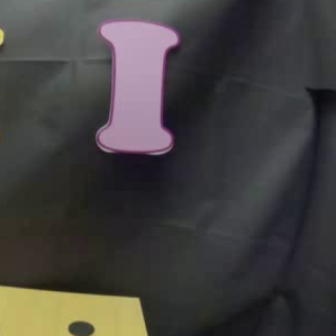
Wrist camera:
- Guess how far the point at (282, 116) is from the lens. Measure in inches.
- 32.7 inches.
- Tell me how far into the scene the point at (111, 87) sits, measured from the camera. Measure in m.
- 0.744 meters.
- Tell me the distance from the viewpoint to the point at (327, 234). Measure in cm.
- 81.0 centimeters.
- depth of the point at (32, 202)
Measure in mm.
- 753 millimeters.
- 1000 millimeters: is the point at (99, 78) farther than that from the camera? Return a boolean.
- False
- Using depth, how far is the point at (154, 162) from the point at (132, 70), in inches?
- 8.8 inches.
